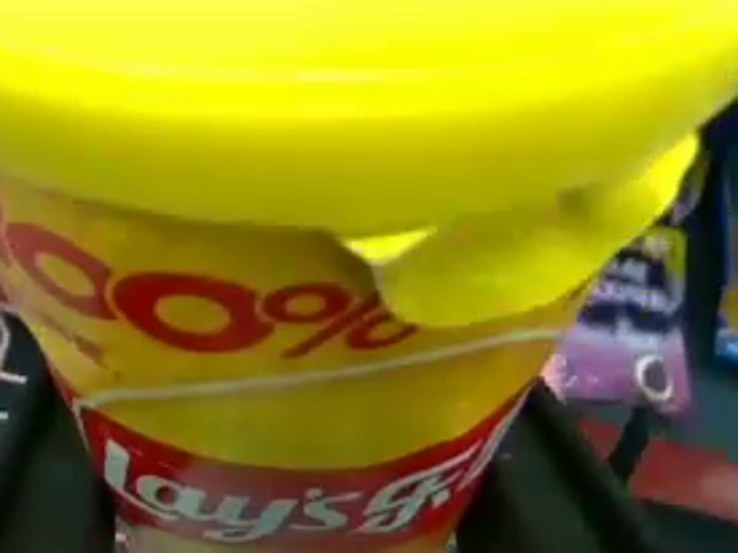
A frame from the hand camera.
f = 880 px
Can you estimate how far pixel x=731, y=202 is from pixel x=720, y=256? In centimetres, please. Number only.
4.4

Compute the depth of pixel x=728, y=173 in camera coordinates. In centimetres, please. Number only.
70.7

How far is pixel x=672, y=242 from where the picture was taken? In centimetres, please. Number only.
66.6

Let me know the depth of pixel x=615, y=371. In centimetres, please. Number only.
58.8

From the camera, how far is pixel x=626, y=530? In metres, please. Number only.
0.085

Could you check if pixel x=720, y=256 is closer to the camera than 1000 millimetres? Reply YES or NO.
YES.

